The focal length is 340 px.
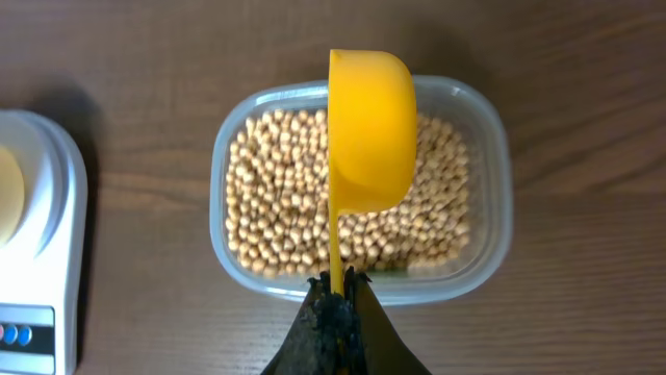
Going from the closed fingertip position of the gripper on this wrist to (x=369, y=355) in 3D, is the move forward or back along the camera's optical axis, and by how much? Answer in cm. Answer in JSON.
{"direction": "back", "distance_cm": 3.5}

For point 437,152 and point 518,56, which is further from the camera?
point 518,56

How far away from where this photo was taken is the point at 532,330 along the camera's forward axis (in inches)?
8.55

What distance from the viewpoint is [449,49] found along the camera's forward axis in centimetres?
25.4

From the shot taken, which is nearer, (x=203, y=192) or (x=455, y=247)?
(x=455, y=247)

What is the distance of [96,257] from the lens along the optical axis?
284 millimetres

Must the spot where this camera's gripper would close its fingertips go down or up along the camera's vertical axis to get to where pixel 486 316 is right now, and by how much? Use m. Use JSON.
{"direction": "down", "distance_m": 0.052}

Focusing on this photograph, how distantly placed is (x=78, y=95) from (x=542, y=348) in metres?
0.427

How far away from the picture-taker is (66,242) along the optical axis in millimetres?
266

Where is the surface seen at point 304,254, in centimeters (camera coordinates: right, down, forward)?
(-1.4, 3.9, 18.9)

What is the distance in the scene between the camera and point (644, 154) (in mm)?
221

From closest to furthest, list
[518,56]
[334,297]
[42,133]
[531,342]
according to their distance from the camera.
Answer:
1. [334,297]
2. [531,342]
3. [518,56]
4. [42,133]

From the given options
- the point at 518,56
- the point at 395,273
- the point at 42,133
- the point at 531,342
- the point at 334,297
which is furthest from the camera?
the point at 42,133

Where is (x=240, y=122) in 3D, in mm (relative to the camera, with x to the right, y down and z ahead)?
(-52, -37, 197)

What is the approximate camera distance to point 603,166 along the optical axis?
224 mm

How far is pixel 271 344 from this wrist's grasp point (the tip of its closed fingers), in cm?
17.8

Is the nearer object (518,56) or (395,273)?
(395,273)

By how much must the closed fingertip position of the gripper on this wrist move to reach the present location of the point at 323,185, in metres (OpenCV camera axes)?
(-0.004, -0.035, 0.105)

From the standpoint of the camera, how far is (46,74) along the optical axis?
32.2 cm

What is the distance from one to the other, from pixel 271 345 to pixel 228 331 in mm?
35

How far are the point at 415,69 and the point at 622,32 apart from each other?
0.468 feet

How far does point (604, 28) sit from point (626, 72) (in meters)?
0.035

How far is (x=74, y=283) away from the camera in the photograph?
26.9cm

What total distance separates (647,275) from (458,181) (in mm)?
137

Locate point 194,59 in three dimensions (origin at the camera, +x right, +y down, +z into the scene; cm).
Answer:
(-11.8, -11.0, 29.3)

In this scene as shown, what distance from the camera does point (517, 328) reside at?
0.219 m

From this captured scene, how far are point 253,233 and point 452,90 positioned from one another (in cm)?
13.3
